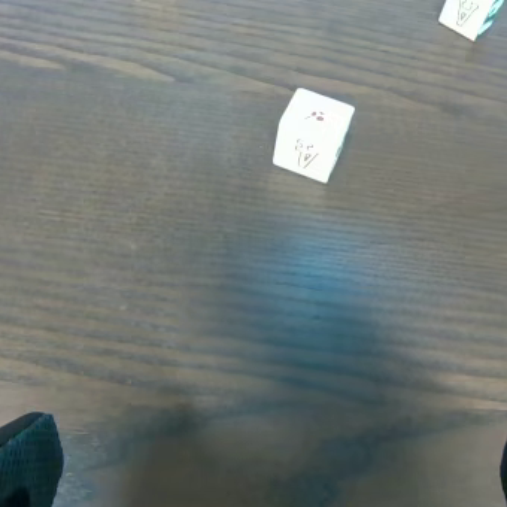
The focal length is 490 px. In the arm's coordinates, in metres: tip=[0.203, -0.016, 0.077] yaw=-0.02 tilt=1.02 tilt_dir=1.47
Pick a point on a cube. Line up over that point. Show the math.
Cube: pixel (315, 118)
Where the gripper would land: (241, 499)
Error right in the image ≈ 0.025 m
Error up in the image ≈ 0.162 m
Image right, in the arm's axes = (cos(yaw), sin(yaw)) = (cos(-0.02), sin(-0.02)) = (1.000, -0.020)
Image up, in the arm's axes = (-sin(yaw), cos(yaw)) = (0.020, 1.000)
Move = error right · image right + error up · image up = 0.025 · (1.000, -0.020) + 0.162 · (0.020, 1.000) = (0.028, 0.162) m
New position = tip + move = (0.203, -0.016) + (0.028, 0.162) = (0.231, 0.146) m
Distance to move = √(0.028² + 0.162²) = 0.164 m
Already lined up (within 0.02 m)? 0.164 ≥ 0.02, so no
